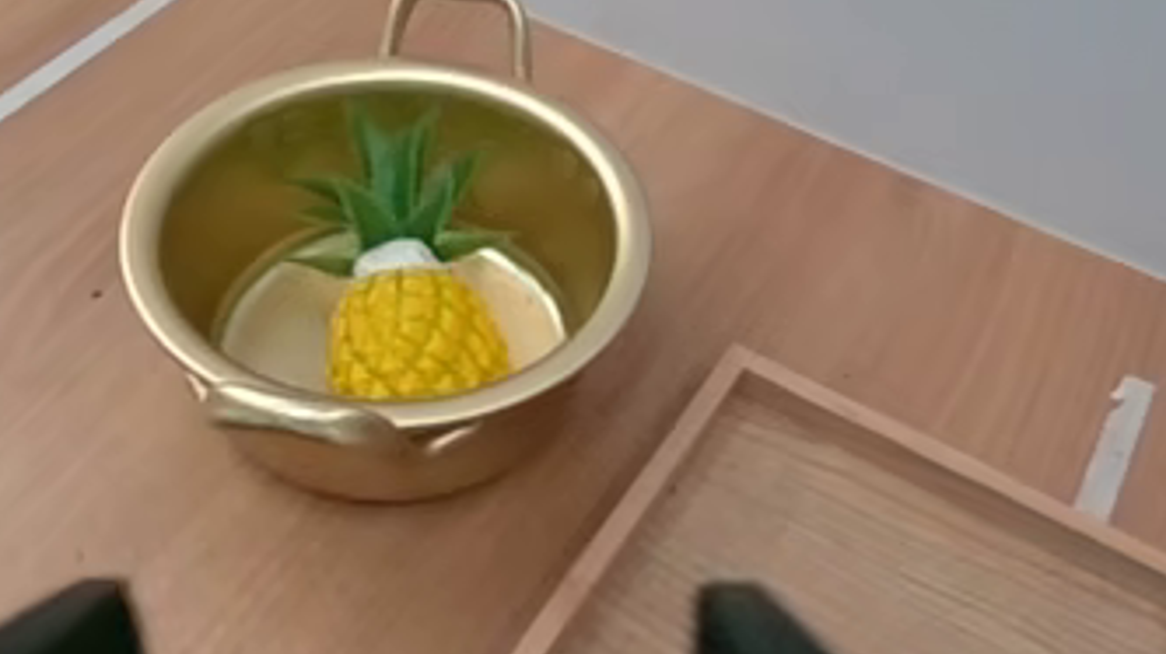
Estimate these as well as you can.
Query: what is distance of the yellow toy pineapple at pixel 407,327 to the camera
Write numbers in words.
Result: Sixteen inches
